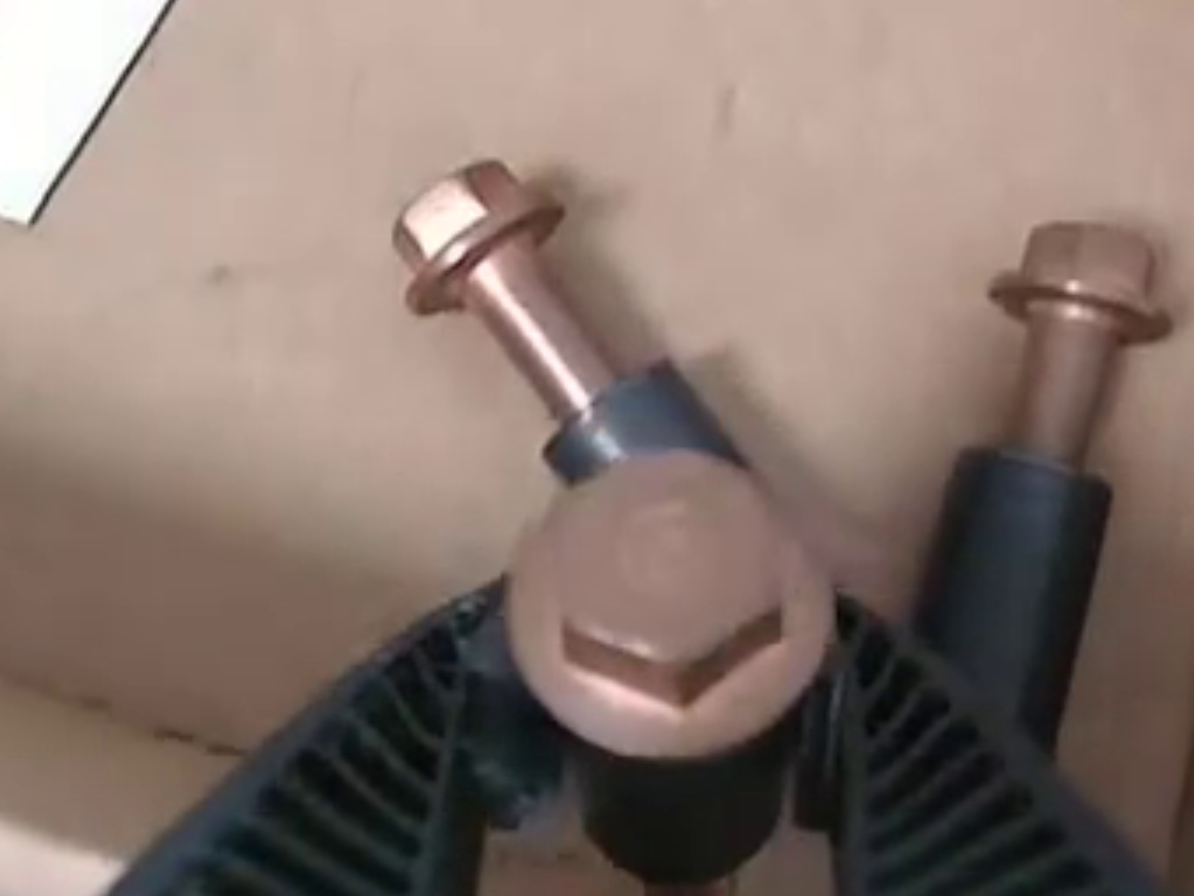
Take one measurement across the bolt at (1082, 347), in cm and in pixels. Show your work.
True size: about 2.5 cm
Edges: (1073, 220), (1089, 440)
Apparent size = sqrt((1089 - 1073)^2 + (440 - 220)^2) = 221 px
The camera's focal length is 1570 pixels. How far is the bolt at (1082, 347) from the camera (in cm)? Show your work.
Distance from the camera = focal length * true size / apparent size = 1570 * 2.5 / 221 = 17.8 cm
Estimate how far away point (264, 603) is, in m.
0.17
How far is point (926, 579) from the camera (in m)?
0.17
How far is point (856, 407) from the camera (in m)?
0.18
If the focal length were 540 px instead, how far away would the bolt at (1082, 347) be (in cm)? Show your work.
Distance from the camera = focal length * true size / apparent size = 540 * 2.5 / 221 = 6.1 cm
